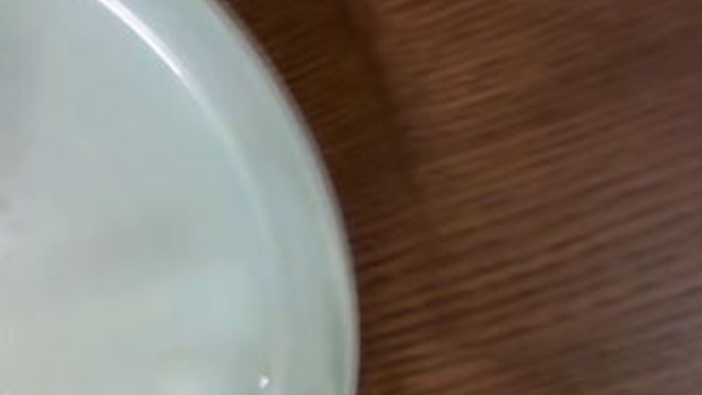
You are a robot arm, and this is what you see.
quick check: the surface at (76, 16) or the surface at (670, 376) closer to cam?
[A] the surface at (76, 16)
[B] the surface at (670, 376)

A

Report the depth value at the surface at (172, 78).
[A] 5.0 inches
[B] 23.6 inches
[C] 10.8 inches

A

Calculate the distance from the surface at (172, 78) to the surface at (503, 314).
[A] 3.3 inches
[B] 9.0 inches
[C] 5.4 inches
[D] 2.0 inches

A

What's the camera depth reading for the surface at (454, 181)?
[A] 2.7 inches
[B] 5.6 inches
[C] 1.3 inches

B

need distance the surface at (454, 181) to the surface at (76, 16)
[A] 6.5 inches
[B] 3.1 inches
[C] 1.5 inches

B

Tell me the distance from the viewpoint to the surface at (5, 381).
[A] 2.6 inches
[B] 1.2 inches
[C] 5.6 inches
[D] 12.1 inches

C

